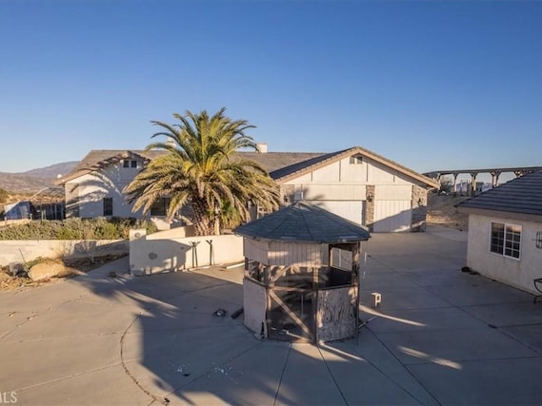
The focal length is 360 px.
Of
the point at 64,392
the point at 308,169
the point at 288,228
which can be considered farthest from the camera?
the point at 308,169

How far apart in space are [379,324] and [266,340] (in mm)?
2658

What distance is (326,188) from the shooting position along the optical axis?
70.7 feet

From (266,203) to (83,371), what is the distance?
985 cm

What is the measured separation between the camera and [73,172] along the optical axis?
2187cm

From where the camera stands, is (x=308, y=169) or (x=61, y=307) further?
(x=308, y=169)

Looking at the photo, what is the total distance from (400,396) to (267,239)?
3325 mm

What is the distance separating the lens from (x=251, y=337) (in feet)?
23.9

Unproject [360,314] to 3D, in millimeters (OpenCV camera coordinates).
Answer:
(2144, 2672, 8540)

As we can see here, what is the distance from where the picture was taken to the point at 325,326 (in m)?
7.00

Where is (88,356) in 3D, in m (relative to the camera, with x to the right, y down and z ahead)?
(-3.45, 2.89, 6.64)

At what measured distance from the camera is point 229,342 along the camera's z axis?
704 cm

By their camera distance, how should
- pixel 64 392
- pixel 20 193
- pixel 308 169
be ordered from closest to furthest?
1. pixel 64 392
2. pixel 308 169
3. pixel 20 193

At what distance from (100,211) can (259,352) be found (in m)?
18.8

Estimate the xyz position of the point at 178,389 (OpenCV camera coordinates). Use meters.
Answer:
(-1.44, 2.90, 5.50)

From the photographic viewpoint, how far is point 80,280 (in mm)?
11874

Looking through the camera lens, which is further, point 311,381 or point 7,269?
point 7,269

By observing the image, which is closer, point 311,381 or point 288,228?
point 311,381

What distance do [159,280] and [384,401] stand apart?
8520 mm

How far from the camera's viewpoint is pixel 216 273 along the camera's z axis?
12.6m

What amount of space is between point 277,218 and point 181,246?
6.63 m

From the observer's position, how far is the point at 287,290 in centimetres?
699

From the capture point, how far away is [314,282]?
6.86 metres
